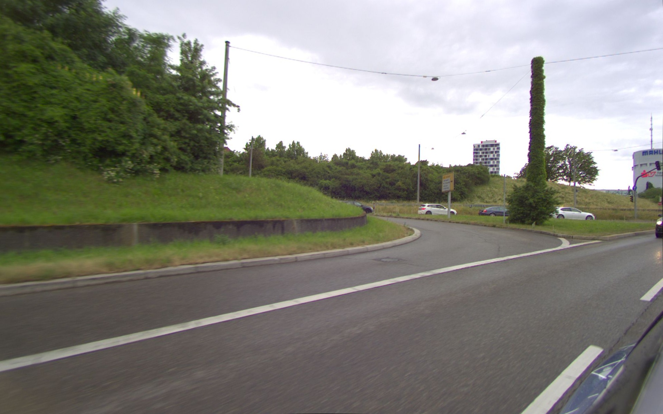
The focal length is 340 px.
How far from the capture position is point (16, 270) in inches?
227

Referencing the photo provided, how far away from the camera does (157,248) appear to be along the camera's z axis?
816 centimetres

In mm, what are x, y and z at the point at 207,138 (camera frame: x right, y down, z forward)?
(-5149, -2699, 14783)

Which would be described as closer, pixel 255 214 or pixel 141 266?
pixel 141 266

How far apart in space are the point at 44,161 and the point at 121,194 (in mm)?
2567

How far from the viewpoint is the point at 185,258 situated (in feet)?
24.9

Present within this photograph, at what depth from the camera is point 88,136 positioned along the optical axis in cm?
1106

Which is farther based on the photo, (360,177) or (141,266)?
(360,177)

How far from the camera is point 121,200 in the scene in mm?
10153

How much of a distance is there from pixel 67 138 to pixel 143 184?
2642mm

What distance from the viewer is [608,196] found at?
6679cm

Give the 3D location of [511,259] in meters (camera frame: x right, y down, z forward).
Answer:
(5.10, 1.50, 9.48)

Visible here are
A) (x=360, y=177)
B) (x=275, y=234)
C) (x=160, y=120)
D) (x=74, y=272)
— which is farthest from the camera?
(x=360, y=177)

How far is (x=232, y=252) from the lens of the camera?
852cm

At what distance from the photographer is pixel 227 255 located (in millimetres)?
8163

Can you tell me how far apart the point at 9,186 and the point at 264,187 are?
8.36 meters

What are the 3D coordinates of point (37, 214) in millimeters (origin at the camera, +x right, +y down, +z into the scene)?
(-6807, 263, 8063)

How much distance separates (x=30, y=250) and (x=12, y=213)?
114 cm

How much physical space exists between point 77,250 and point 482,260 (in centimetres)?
967

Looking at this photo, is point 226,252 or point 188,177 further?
point 188,177

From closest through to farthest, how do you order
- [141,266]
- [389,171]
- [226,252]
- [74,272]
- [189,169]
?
[74,272] < [141,266] < [226,252] < [189,169] < [389,171]

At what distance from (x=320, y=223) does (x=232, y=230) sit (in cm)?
349

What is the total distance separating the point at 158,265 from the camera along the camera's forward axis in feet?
23.4
